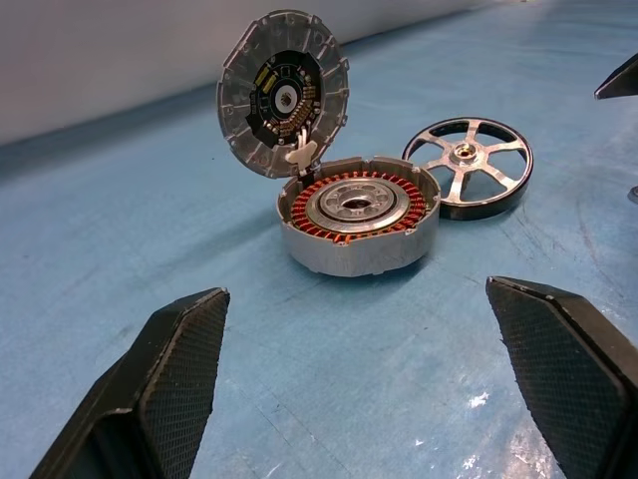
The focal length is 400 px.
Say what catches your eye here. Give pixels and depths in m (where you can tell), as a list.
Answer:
- rotor [470, 179]
- housing [359, 225]: 0.244 m
- lid [283, 92]

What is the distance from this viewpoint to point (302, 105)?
255 millimetres

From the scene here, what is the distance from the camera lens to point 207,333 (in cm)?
9.2

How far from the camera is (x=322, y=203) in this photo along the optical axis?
262mm

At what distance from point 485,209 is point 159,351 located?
10.57 inches

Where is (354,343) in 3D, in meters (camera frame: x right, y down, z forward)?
(0.020, 0.058, 0.228)

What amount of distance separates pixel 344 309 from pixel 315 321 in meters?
0.020

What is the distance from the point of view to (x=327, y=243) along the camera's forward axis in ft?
0.759

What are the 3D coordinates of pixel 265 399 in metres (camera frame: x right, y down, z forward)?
(-0.029, 0.083, 0.208)

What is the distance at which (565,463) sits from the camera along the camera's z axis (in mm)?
75

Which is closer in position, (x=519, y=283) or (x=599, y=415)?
(x=599, y=415)

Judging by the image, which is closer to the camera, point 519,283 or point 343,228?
point 519,283

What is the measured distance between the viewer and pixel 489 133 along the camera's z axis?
1.046 ft

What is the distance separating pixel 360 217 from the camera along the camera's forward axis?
0.250 meters

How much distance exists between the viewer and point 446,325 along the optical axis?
0.232 meters

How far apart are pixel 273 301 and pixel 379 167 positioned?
123 millimetres

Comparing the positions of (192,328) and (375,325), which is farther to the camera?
(375,325)

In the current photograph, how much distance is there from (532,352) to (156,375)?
0.255 feet
